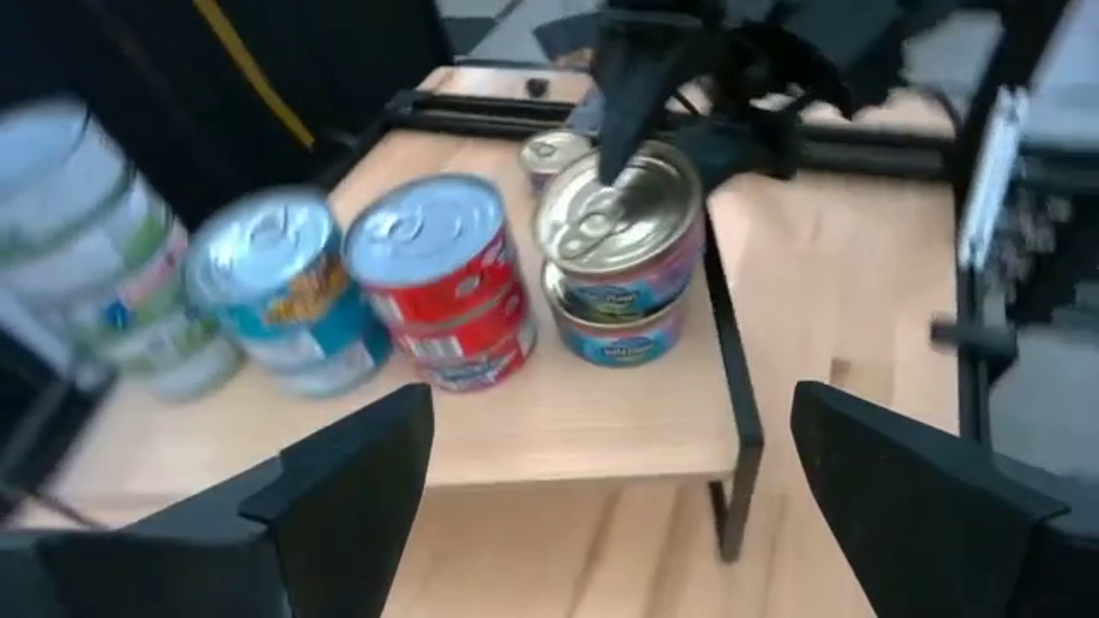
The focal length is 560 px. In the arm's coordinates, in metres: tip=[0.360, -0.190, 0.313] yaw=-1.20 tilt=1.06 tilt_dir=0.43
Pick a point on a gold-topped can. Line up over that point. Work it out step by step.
Gold-topped can: at (620, 234)
Where the gripper would land: below the picture
Error right in the picture ≈ 0.013 m
Error up in the picture ≈ 0.157 m
Picture right, in the arm's axes = (cos(yaw), sin(yaw)) = (cos(-1.20), sin(-1.20)) = (0.362, -0.932)
Picture up, in the arm's axes = (-sin(yaw), cos(yaw)) = (0.932, 0.362)
Move = error right * picture right + error up * picture up = 0.013 * (0.362, -0.932) + 0.157 * (0.932, 0.362) = (0.151, 0.045) m
Goal = tip + move = (0.360, -0.190) + (0.151, 0.045) = (0.511, -0.145) m
Distance to move = sqrt(0.151^2 + 0.045^2) = 0.158 m
Lined up before the move (within 0.02 m)? 0.158 >= 0.02, so no
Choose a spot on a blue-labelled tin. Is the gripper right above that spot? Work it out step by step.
Blue-labelled tin: at (268, 282)
Where the gripper would land: below the picture
Error right in the picture ≈ -0.166 m
Error up in the picture ≈ 0.139 m
Picture right, in the arm's axes = (cos(yaw), sin(yaw)) = (cos(-1.20), sin(-1.20)) = (0.362, -0.932)
Picture up, in the arm's axes = (-sin(yaw), cos(yaw)) = (0.932, 0.362)
Move = error right * picture right + error up * picture up = -0.166 * (0.362, -0.932) + 0.139 * (0.932, 0.362) = (0.069, 0.205) m
Goal = tip + move = (0.360, -0.190) + (0.069, 0.205) = (0.429, 0.015) m
Distance to move = sqrt(0.069^2 + 0.205^2) = 0.216 m
Lined up (within 0.02 m)? 0.216 >= 0.02, so no
